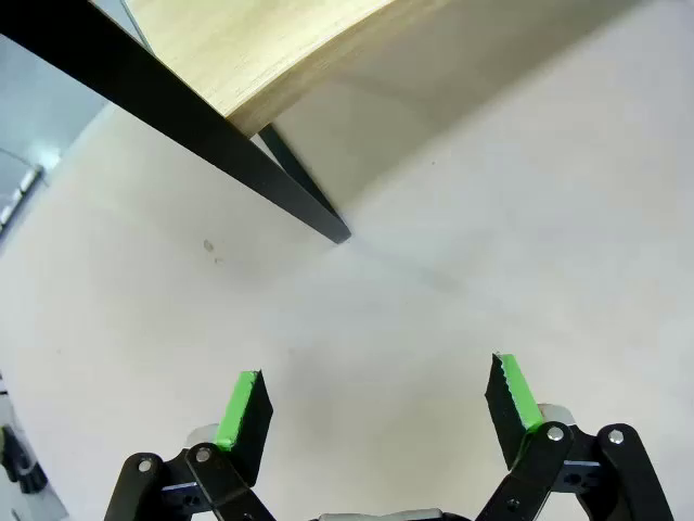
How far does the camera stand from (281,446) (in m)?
0.241

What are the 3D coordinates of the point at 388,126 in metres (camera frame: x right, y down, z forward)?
(0.027, -0.093, 0.249)

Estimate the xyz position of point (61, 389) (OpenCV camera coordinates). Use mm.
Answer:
(-261, 112, 279)

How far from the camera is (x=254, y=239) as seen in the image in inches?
10.12

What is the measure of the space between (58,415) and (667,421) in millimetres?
507

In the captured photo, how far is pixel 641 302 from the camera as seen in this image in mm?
210

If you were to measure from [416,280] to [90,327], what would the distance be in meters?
0.263

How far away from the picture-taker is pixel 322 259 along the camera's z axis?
0.814ft

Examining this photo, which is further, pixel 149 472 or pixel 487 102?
pixel 487 102

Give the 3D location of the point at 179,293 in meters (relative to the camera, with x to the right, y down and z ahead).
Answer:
(-0.120, 0.019, 0.264)

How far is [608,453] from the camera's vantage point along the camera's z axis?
6.8cm

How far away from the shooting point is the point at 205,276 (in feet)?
0.856

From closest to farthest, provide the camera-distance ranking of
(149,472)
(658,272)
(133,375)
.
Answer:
(149,472)
(658,272)
(133,375)

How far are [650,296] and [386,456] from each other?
20.6cm

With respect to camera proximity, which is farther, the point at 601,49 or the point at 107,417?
the point at 107,417

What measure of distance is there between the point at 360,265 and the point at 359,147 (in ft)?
0.256

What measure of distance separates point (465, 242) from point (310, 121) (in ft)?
0.435

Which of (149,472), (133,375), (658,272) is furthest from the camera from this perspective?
(133,375)

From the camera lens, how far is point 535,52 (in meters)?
0.236

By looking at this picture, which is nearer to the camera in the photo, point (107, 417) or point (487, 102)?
point (487, 102)

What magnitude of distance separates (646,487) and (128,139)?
1.223 feet

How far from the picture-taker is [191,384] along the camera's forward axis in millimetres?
256

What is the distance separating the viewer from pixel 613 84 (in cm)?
22.4
